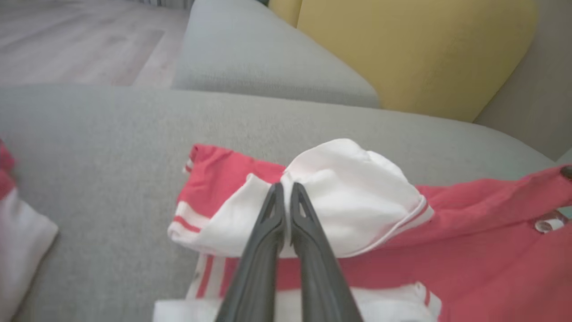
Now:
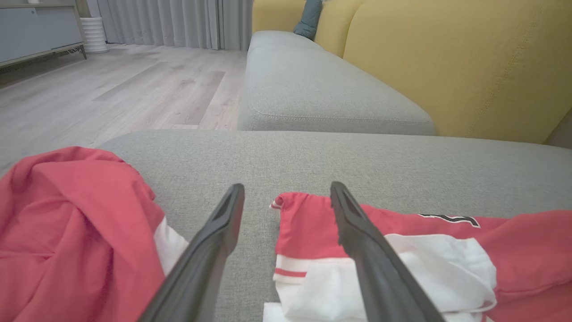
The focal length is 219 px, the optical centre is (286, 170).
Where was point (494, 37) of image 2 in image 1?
[441, 14]
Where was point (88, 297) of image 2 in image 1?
out of view
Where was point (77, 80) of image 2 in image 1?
out of view
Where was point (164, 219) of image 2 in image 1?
[12, 193]
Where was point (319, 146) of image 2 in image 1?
[259, 110]
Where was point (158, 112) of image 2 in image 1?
[78, 72]
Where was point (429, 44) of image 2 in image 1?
[380, 19]
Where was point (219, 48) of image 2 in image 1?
[158, 4]
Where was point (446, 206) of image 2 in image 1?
hidden
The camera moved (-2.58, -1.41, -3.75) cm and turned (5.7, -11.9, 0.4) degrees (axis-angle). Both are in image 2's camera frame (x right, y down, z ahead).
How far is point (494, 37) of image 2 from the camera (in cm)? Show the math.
In image 1: (441, 14)
Lens distortion: too large to triangulate
Depth by eye ≈ 50.2 cm
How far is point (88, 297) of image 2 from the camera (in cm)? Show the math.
In image 1: out of view, so can't triangulate
Depth by eye ≈ 12.0 cm
